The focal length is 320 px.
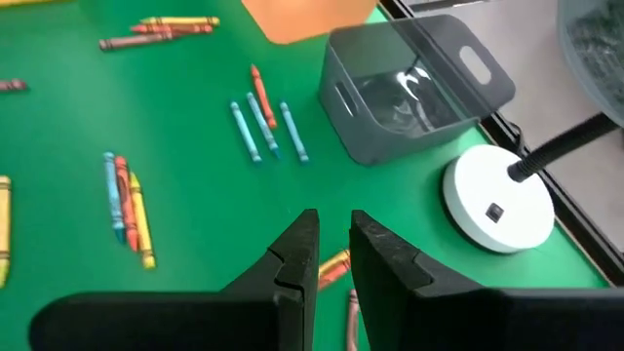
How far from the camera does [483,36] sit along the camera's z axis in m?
2.05

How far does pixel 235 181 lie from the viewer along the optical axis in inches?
12.67

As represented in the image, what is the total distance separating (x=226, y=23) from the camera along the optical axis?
420mm

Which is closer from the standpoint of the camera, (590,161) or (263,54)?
(263,54)

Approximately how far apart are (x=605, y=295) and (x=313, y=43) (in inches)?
17.52

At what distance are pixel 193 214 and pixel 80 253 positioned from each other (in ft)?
0.31

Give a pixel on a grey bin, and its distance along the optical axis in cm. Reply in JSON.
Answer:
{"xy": [409, 89], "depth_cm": 43.4}

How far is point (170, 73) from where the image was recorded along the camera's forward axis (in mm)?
365

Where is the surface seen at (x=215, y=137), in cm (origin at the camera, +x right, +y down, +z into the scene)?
(-10.1, -3.7, 34.0)

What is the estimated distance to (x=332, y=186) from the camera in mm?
344

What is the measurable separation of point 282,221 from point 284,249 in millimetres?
241

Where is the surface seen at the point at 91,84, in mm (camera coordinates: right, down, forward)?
(-235, -94, 337)

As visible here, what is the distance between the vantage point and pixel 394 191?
1.172 feet

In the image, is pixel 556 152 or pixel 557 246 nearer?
pixel 556 152

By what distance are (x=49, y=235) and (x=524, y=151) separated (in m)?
0.52

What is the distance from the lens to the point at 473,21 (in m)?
2.10

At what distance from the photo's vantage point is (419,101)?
0.43 m

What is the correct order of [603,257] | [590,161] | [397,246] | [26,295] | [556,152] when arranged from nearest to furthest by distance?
[397,246] → [26,295] → [556,152] → [603,257] → [590,161]
